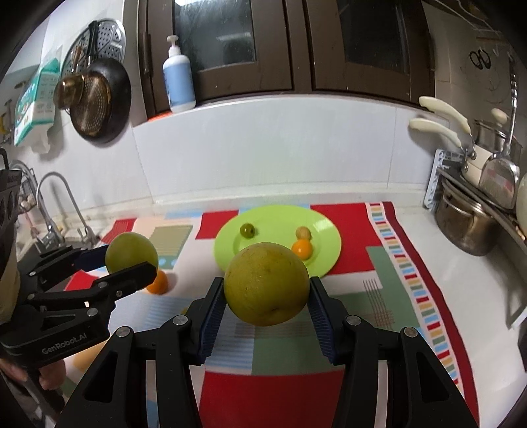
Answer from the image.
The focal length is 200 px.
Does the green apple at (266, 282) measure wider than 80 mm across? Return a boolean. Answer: false
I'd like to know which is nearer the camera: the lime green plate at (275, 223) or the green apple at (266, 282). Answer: the green apple
